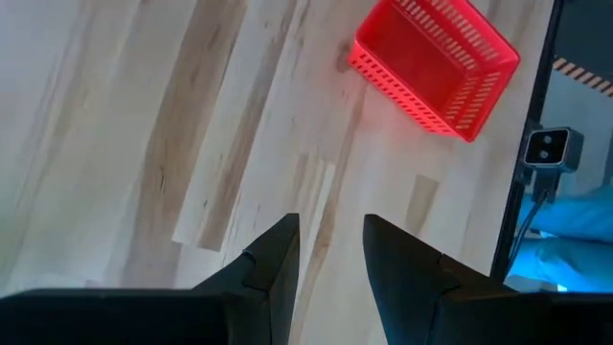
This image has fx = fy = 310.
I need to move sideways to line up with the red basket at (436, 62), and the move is 5.3 inches right.
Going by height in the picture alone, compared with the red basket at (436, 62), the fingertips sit lower.
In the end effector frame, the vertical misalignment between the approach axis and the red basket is 2.2 inches up.
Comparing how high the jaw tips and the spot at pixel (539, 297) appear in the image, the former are higher.
